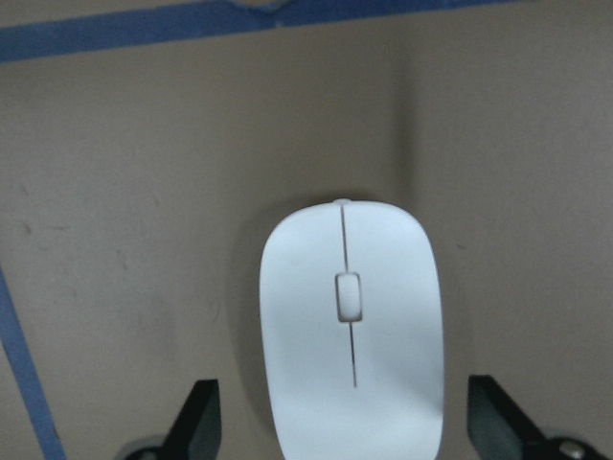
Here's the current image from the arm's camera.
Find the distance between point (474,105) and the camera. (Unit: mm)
138 mm, roughly.
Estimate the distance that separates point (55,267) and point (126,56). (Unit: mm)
Estimated: 81 mm.
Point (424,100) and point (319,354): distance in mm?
88 mm or so.
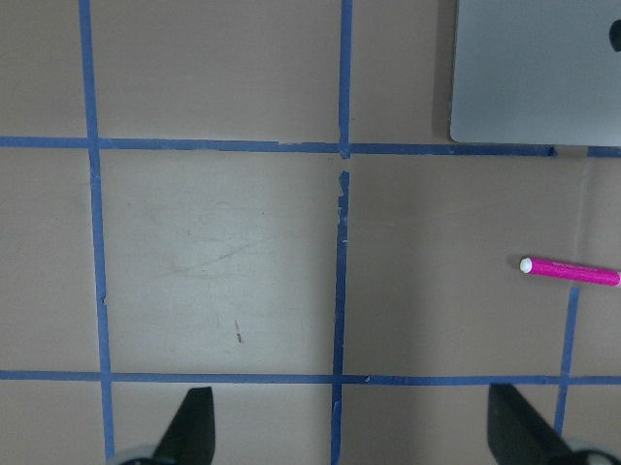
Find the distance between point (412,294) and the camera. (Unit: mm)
461 mm, roughly.
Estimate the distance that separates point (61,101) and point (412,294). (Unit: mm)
Estimated: 389 mm.
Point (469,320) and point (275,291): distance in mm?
203 mm or so.
